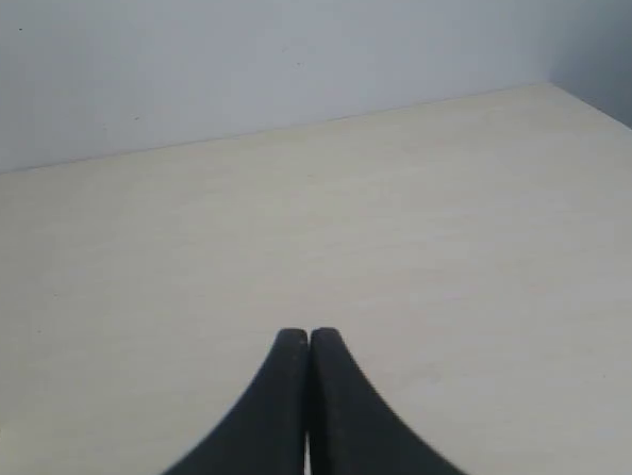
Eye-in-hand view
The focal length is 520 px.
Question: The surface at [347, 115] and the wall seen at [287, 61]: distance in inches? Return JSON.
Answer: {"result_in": 4.4}

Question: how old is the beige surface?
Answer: Can't tell from a photo

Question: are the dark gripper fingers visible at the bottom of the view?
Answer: Yes, they show at the bottom centre.

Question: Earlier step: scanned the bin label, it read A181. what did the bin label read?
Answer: A181

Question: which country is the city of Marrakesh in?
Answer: Morocco

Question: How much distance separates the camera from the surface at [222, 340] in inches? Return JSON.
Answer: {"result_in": 15.3}

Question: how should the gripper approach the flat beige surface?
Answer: Slowly, with light contact

